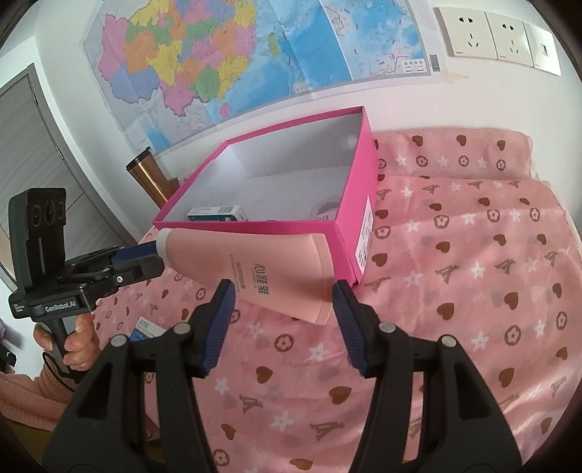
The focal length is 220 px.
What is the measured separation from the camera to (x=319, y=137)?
357mm

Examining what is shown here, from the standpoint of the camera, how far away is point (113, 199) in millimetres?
1181

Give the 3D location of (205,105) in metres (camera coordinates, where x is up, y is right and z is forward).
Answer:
(0.278, -0.174, 0.432)

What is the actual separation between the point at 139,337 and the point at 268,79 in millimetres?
474

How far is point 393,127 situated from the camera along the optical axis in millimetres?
319

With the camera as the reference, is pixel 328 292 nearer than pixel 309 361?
Yes

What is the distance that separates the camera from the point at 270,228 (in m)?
0.188

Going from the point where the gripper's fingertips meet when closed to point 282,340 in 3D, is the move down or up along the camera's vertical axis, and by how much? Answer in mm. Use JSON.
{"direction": "down", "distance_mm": 78}

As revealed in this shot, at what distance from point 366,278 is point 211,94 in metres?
0.459

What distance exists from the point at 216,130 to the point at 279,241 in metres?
0.452

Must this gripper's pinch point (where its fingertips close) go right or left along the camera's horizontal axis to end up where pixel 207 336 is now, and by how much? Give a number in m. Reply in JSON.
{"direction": "left", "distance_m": 0.029}

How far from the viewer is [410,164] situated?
31.5cm

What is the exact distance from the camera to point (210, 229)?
0.233m

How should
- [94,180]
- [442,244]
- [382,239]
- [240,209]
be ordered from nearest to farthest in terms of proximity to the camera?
[442,244] → [382,239] → [240,209] → [94,180]

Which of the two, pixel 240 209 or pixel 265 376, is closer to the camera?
pixel 265 376

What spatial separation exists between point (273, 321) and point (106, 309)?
1.397 ft

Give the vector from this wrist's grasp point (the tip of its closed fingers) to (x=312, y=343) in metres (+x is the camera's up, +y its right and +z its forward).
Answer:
(-0.075, 0.028, 0.066)

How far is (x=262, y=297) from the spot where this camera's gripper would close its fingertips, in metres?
0.015

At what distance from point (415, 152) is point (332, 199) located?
16.5 cm

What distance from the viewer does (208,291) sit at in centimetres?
30.3

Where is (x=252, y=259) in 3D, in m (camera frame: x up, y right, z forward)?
(-0.019, -0.018, 0.132)

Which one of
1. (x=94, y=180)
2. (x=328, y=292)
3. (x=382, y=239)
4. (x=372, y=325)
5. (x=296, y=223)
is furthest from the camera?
(x=94, y=180)

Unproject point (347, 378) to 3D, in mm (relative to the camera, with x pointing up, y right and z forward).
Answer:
(-129, 56, 156)

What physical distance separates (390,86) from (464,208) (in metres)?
0.214

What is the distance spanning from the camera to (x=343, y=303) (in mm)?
95

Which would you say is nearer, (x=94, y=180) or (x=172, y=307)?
(x=172, y=307)

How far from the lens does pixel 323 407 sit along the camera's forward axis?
0.142 m
